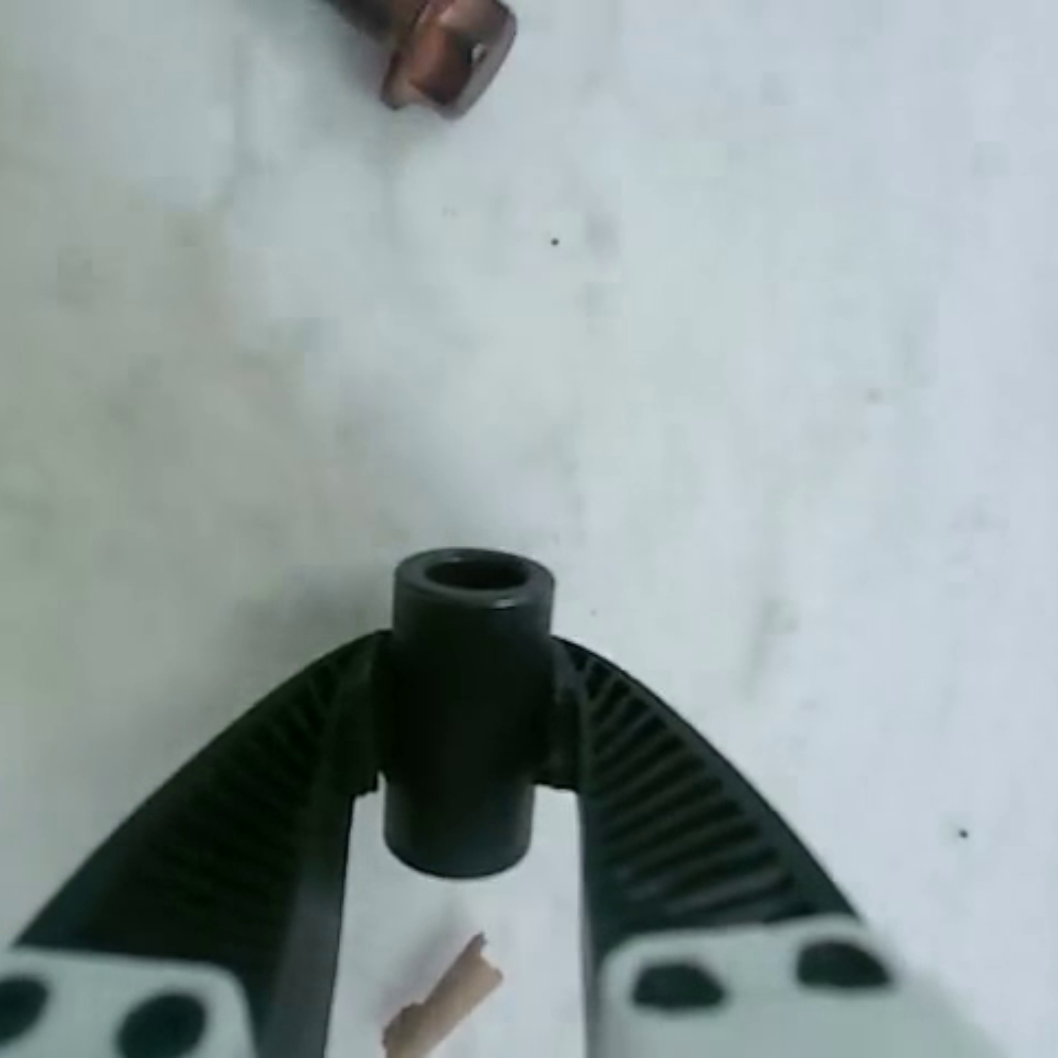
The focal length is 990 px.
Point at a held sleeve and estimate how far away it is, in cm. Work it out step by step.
Pixel: (468, 728)
Edges: (449, 878), (489, 552)
Size in pixels = sqrt((489 - 449)^2 + (878 - 552)^2) = 328 px
True size ≈ 4.0 cm
Distance from the camera = focal length * true size / size in pixels = 990 * 4.0 / 328 = 12.1 cm
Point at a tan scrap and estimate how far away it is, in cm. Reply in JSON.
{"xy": [446, 1003], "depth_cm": 13.9}
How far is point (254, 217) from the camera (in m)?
0.136
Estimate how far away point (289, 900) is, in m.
0.087
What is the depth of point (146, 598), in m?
0.135
